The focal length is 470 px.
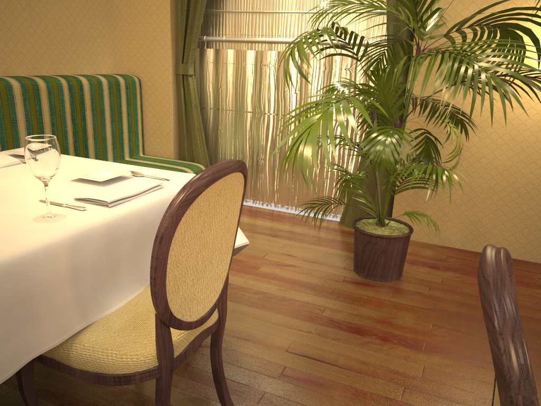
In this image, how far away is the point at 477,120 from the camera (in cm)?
298

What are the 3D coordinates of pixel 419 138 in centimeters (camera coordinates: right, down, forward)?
(100, -43, 315)

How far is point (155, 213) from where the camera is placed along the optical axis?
1.52 meters

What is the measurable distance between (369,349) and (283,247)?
117 cm

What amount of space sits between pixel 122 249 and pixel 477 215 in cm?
252

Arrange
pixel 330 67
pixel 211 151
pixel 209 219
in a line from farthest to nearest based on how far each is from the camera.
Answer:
pixel 211 151
pixel 330 67
pixel 209 219

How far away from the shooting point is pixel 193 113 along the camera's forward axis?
12.6 ft

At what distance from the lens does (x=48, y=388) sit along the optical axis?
1.74 meters

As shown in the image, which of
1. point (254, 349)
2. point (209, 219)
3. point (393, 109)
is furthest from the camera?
point (393, 109)

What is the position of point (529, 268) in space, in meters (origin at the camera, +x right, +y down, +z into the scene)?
(1.64, 0.42, 2.96)

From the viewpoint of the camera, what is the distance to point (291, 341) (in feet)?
6.87

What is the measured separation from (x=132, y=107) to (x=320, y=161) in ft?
5.30

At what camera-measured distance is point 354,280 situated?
8.86 ft

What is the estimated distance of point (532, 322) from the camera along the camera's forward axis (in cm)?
233

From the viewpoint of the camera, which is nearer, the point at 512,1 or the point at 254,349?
the point at 254,349

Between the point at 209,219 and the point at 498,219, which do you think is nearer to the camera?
the point at 209,219

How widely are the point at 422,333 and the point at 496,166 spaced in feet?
4.53

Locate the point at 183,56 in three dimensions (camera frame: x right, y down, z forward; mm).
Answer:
(-709, -1189, 3799)

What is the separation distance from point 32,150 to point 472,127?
8.67 ft

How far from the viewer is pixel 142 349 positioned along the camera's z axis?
123cm

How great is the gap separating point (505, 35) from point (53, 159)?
2148 millimetres

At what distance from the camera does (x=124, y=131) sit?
382 centimetres

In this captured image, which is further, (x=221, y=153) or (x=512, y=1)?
(x=221, y=153)
